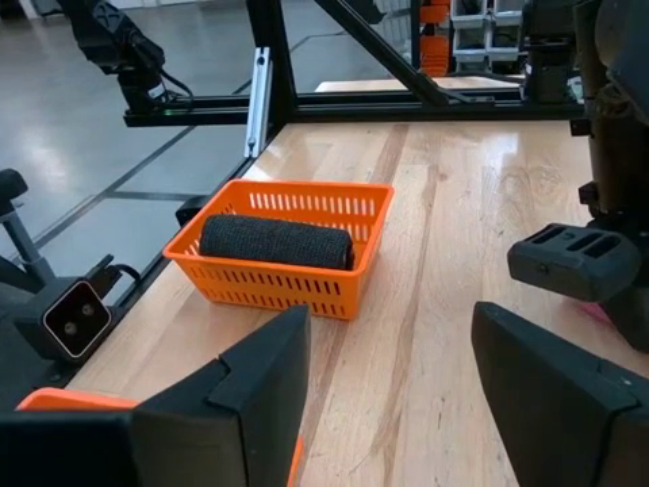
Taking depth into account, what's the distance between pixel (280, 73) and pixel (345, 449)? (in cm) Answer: 50.6 centimeters
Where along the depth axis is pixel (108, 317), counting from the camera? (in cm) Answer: 33.9 centimeters
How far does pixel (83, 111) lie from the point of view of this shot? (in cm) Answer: 328.1 centimeters
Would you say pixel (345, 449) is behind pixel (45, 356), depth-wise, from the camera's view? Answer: no
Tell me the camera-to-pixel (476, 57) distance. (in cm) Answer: 251.6 centimeters
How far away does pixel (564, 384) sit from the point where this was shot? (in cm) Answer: 6.6 centimeters
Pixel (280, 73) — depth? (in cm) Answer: 60.3 centimeters
